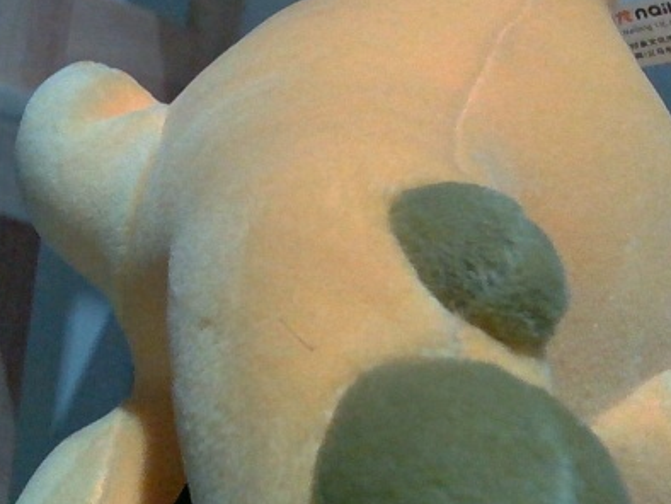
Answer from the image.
[request] camera-to-pixel (123, 43) minus camera-to-pixel (561, 183)?
[reply] Approx. 0.347 metres.
[request] If I drew a straight line from pixel (567, 419) to the orange-yellow plush animal @ (373, 242), how long would it be?
[reply] Approx. 0.025 metres.
[request] What distance separates the orange-yellow plush animal @ (373, 242) from the camera?
[reply] Approx. 0.073 metres.
